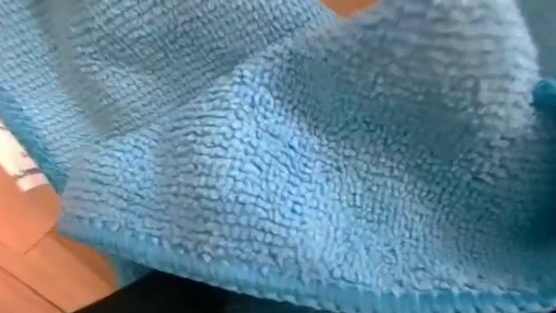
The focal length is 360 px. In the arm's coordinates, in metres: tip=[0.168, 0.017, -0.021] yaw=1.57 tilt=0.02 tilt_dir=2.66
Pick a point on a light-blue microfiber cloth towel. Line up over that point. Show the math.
Light-blue microfiber cloth towel: pixel (375, 167)
Spot straight below the gripper: (343, 250)
Offset right in the picture ≈ 0.002 m
Offset up in the picture ≈ 0.033 m
Picture right, in the arm's axes = (cos(yaw), sin(yaw)) = (cos(1.57), sin(1.57)) = (0.001, 1.000)
Picture up, in the arm's axes = (-sin(yaw), cos(yaw)) = (-1.000, 0.001)
Move = offset right × picture right + offset up × picture up = 0.002 × (0.001, 1.000) + 0.033 × (-1.000, 0.001) = (-0.033, 0.002) m
Goal = tip + move = (0.168, 0.017) + (-0.033, 0.002) = (0.135, 0.019) m
Distance to move = √((-0.033)² + 0.002²) = 0.033 m
Lined up to begin with (within 0.02 m)? 0.033 ≥ 0.02, so no
